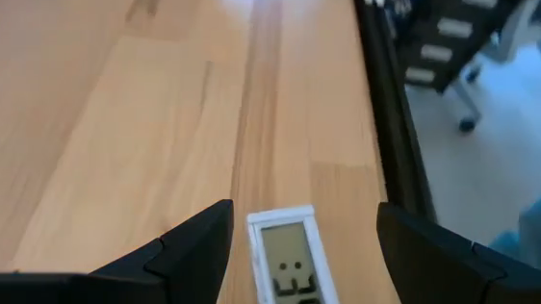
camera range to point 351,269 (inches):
6.4
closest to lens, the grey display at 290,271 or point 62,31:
grey display at 290,271
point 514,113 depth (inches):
47.3
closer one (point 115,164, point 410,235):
point 410,235
